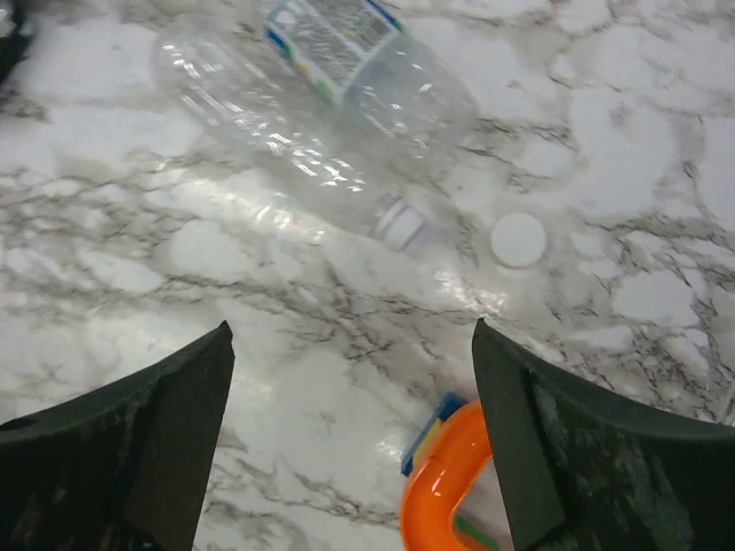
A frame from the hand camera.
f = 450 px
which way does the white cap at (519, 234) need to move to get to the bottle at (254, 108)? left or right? Left
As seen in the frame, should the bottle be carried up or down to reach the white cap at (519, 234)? Down
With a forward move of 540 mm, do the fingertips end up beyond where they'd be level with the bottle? Yep
